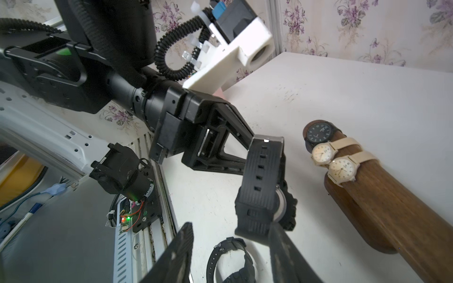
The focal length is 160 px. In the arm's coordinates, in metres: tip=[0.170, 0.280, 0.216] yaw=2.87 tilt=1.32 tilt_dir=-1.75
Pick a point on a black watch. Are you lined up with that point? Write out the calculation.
Black watch: at (321, 131)
Going straight down, the gripper lands: below the picture
Offset right in the picture ~ 0.127 m
Offset up in the picture ~ 0.177 m
Picture right, in the arm's axes = (cos(yaw), sin(yaw)) = (cos(2.87), sin(2.87)) = (-0.963, 0.268)
Picture up, in the arm's axes = (-sin(yaw), cos(yaw)) = (-0.268, -0.963)
Move = offset right * picture right + offset up * picture up = 0.127 * (-0.963, 0.268) + 0.177 * (-0.268, -0.963) = (-0.170, -0.136) m
Goal = tip + move = (0.170, 0.280) + (-0.170, -0.136) = (0.000, 0.144) m
Distance to move = sqrt((-0.170)**2 + (-0.136)**2) = 0.218 m
Lined up (within 0.02 m)? 0.218 >= 0.02, so no
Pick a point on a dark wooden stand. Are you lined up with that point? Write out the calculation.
Dark wooden stand: at (379, 205)
Going straight down, the gripper lands: below the picture
Offset right in the picture ~ 0.145 m
Offset up in the picture ~ 0.057 m
Picture right, in the arm's axes = (cos(yaw), sin(yaw)) = (cos(2.87), sin(2.87)) = (-0.963, 0.268)
Picture up, in the arm's axes = (-sin(yaw), cos(yaw)) = (-0.268, -0.963)
Move = offset right * picture right + offset up * picture up = 0.145 * (-0.963, 0.268) + 0.057 * (-0.268, -0.963) = (-0.155, -0.016) m
Goal = tip + move = (0.170, 0.280) + (-0.155, -0.016) = (0.015, 0.264) m
Distance to move = sqrt((-0.155)**2 + (-0.016)**2) = 0.156 m
Lined up (within 0.02 m)? 0.156 >= 0.02, so no
